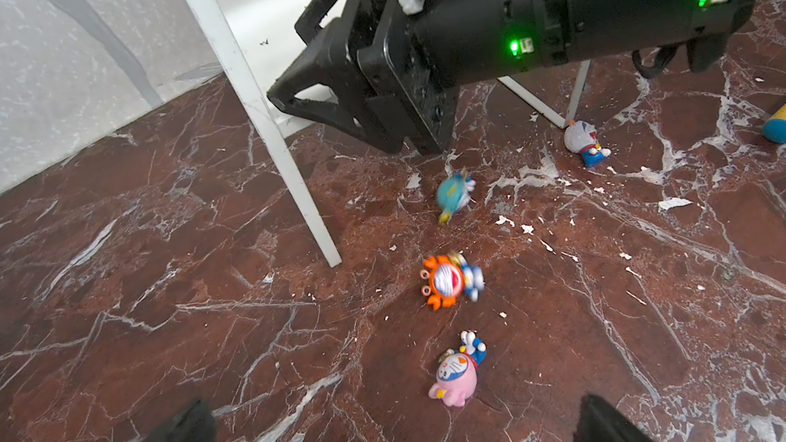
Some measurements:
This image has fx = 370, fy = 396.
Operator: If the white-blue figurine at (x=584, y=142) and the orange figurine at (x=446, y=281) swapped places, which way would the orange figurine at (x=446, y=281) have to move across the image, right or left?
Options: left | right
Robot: right
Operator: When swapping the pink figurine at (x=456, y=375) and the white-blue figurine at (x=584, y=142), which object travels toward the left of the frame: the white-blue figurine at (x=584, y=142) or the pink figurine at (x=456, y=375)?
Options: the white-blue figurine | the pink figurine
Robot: the white-blue figurine
